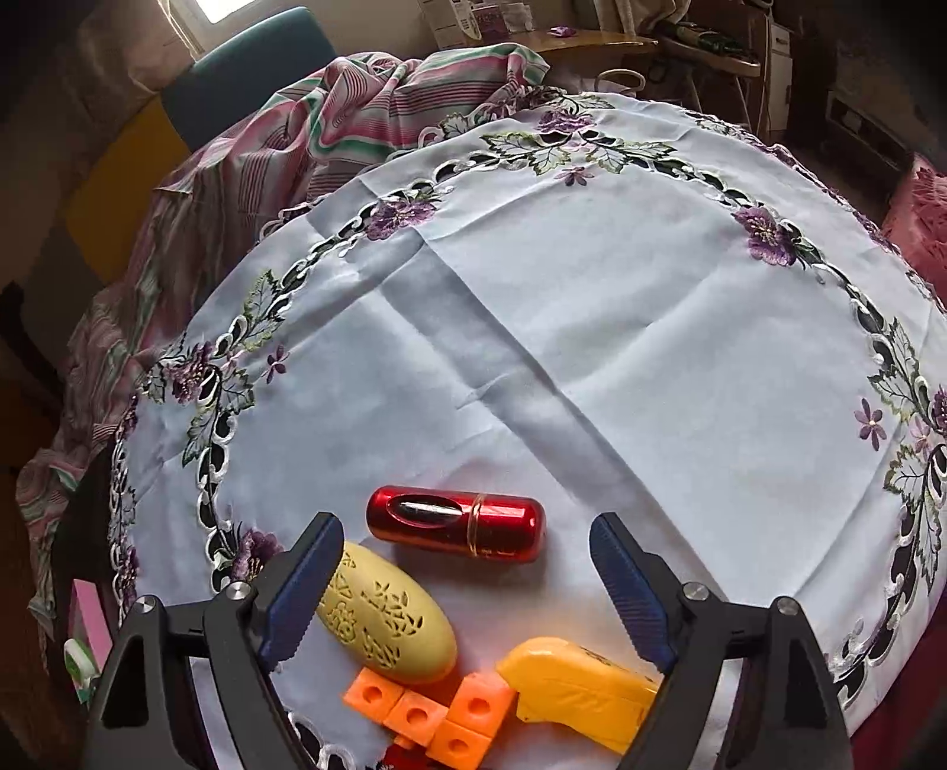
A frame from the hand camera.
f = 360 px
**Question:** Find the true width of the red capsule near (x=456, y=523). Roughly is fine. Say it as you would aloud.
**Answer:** One inch

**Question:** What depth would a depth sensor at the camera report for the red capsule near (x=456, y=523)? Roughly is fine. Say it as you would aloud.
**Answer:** Five inches

